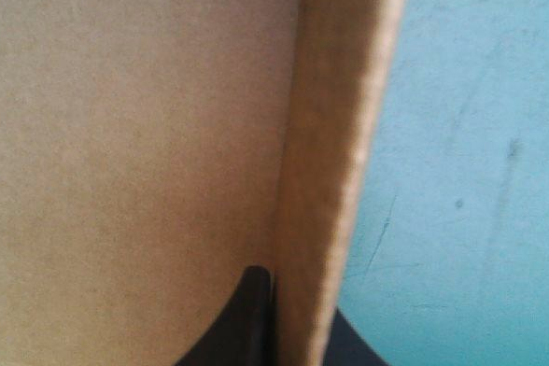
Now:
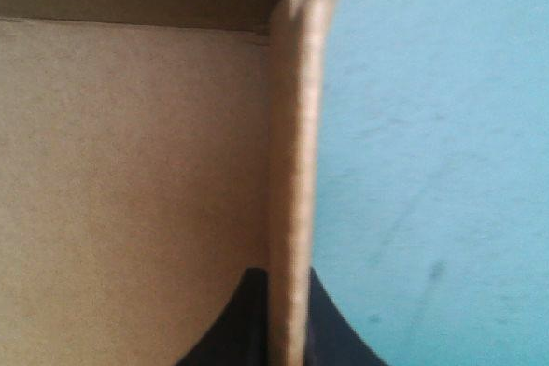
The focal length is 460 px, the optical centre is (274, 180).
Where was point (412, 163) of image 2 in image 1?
[468, 46]
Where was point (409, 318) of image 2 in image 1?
[492, 202]
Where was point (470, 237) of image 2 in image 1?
[540, 111]
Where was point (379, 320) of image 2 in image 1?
[462, 208]
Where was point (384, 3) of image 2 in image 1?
out of view
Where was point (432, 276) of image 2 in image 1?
[509, 156]
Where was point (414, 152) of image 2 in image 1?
[468, 34]
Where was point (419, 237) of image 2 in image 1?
[488, 118]
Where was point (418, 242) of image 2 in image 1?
[488, 123]
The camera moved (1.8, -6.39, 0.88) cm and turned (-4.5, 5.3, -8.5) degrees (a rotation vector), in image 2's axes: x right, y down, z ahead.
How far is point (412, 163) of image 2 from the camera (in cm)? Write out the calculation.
In image 1: (468, 46)
Lens distortion: small
Without the rotation = (468, 46) rotated by (4.5, -5.3, 8.5) degrees = (443, 39)
Parallax in y = 39 − 163 = -124 px
Pixels from centre = 39 − 180 = -141 px
Depth = (focal length × move down − pixels from centre × move ahead) / parallax = (460 × (-6.39) − (-141) × 0.88) / (-124) = (-2939.4 − (-124.08)) / (-124) = -2815.32 / (-124) = 22.7 cm
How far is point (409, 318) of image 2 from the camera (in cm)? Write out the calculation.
In image 1: (492, 202)
Lens distortion: small
Without the rotation = (492, 202) rotated by (4.5, -5.3, 8.5) degrees = (439, 193)
Parallax in y = 193 − 318 = -125 px
Pixels from centre = 193 − 180 = 13 px
Depth = (focal length × move down − pixels from centre × move ahead) / parallax = (460 × (-6.39) − 13 × 0.88) / (-125) = (-2939.4 − 11.44) / (-125) = -2950.84 / (-125) = 23.6 cm
